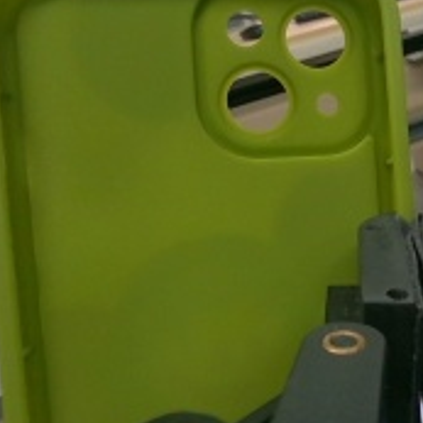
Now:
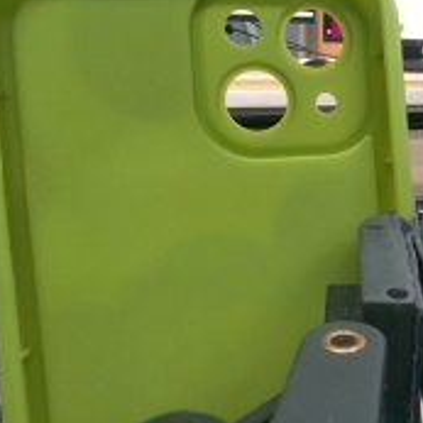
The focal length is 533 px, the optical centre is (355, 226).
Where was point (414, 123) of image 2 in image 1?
hidden
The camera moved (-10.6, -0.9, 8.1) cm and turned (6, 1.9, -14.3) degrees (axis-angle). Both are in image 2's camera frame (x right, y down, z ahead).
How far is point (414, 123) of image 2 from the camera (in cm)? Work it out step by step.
Same point in image 1: hidden, so can't triangulate
Depth by eye ≈ 106.4 cm
